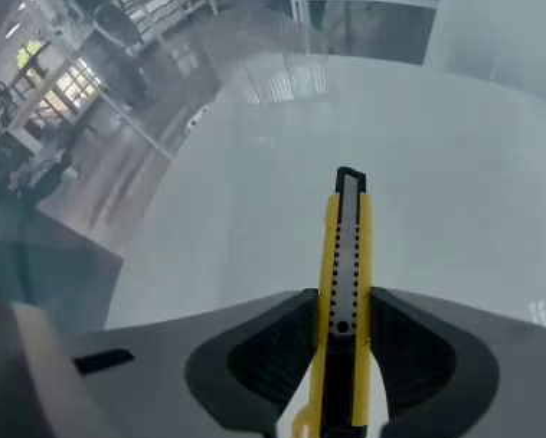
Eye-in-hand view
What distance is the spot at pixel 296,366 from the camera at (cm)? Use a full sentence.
The camera is separated from the spot at pixel 296,366 by 9.7 cm.
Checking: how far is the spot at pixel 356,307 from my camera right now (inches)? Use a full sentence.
The spot at pixel 356,307 has a depth from the camera of 4.1 in.
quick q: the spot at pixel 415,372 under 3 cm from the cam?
no
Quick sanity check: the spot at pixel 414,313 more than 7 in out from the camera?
no
